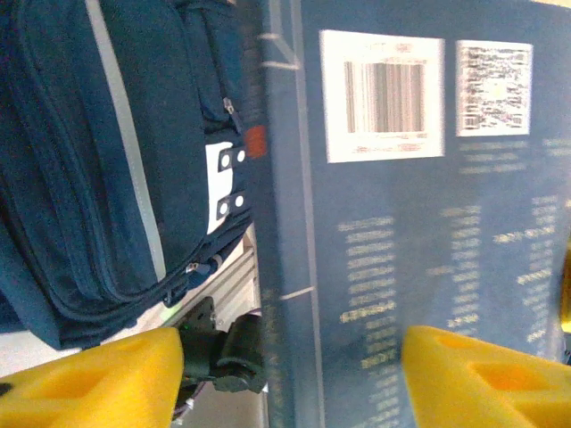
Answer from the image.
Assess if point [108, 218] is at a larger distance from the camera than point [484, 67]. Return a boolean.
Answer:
true
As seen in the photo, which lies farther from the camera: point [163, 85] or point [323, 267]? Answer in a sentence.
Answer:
The more distant is point [163, 85].
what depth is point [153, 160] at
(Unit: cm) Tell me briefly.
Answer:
Estimated at 29.6 centimetres.
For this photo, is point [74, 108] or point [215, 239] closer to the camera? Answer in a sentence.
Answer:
That would be point [74, 108].
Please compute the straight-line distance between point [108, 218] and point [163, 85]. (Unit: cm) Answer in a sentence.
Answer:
That's roughly 12.2 centimetres.
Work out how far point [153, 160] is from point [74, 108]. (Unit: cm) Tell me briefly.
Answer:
Estimated: 8.2 centimetres.
